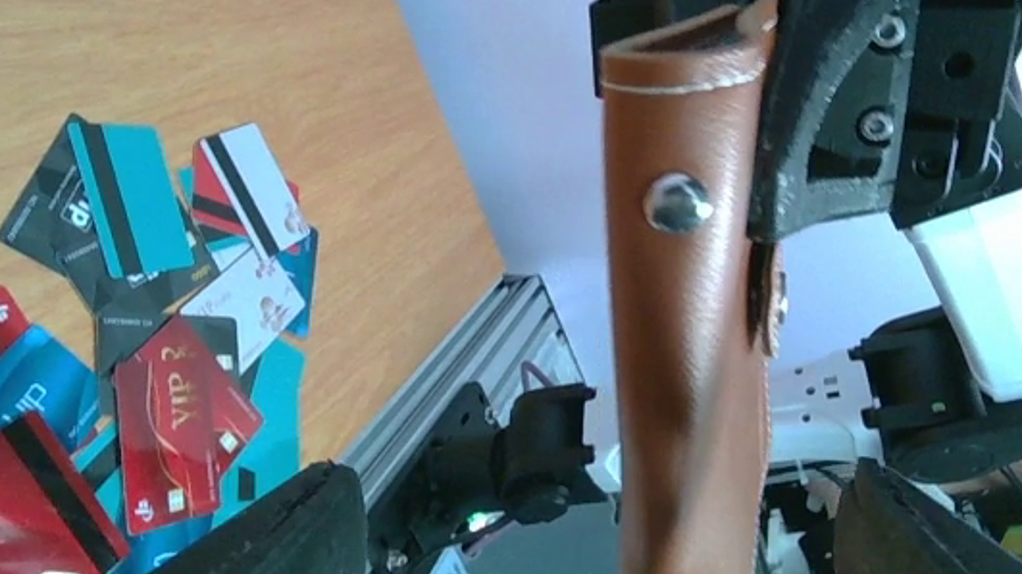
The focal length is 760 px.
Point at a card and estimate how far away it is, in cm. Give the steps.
Position in the image: (131, 197)
Edges: (110, 124), (153, 272)
Apparent span = sqrt((153 - 110)^2 + (272 - 124)^2) = 154 px
True span: about 8.6 cm
Depth = focal length * true span / apparent span = 760 * 8.6 / 154 = 42.4 cm
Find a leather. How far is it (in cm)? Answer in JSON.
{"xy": [709, 386], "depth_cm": 9.0}
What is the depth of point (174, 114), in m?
0.458
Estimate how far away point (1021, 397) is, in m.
0.416
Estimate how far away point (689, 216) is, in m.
0.086
